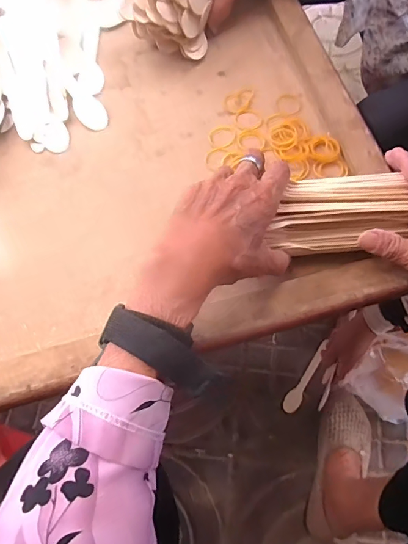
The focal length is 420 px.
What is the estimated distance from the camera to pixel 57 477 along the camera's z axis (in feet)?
0.728

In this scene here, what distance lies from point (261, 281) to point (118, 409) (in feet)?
0.586

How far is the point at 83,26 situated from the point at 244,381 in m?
0.580

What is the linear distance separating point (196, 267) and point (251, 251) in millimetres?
51

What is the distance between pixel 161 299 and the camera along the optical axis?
0.867 ft

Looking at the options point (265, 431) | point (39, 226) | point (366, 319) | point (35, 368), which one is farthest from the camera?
point (265, 431)

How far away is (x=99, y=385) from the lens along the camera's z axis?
247mm

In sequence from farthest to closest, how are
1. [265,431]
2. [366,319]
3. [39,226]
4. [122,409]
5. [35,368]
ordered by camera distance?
1. [265,431]
2. [366,319]
3. [39,226]
4. [35,368]
5. [122,409]

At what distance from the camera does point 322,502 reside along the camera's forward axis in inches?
23.70

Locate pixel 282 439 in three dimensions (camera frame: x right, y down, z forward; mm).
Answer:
(138, 296, 707)

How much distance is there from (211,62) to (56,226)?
0.260 m

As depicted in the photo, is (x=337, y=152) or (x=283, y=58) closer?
(x=337, y=152)

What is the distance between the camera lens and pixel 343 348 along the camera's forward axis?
652 mm

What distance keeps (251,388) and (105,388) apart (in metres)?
0.538

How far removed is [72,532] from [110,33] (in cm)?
51.5

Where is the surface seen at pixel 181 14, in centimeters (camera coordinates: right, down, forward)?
(-2.3, -27.2, 46.6)

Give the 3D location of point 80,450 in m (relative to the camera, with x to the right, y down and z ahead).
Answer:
(-0.069, 0.101, 0.231)

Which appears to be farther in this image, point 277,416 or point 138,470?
point 277,416

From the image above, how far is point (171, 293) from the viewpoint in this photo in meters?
0.264

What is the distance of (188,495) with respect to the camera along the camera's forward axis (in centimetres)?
66.8

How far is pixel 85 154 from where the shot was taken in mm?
443

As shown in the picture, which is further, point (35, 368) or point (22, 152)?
point (22, 152)

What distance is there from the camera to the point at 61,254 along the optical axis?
15.52 inches
